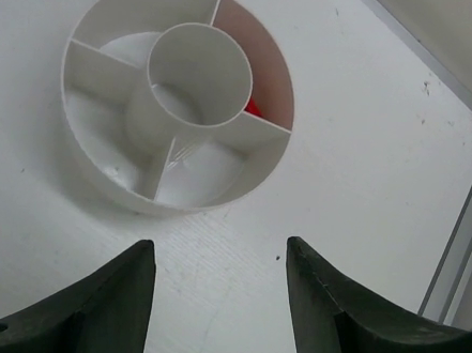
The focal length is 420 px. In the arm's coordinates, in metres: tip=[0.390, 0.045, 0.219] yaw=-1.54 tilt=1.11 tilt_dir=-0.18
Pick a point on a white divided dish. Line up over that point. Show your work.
White divided dish: at (167, 59)
Where the gripper would land: (132, 264)
Error right in the picture ≈ 0.002 m
Error up in the picture ≈ 0.126 m
Picture right, in the arm's axes = (cos(yaw), sin(yaw)) = (cos(-1.54), sin(-1.54)) = (0.031, -1.000)
Picture up, in the arm's axes = (-sin(yaw), cos(yaw)) = (1.000, 0.031)
Move = error right × picture right + error up × picture up = 0.002 × (0.031, -1.000) + 0.126 × (1.000, 0.031) = (0.126, 0.002) m
Target = tip + move = (0.390, 0.045) + (0.126, 0.002) = (0.516, 0.047) m
Length of the move = √(0.126² + 0.002²) = 0.126 m
Already lined up (within 0.02 m)? 0.126 ≥ 0.02, so no
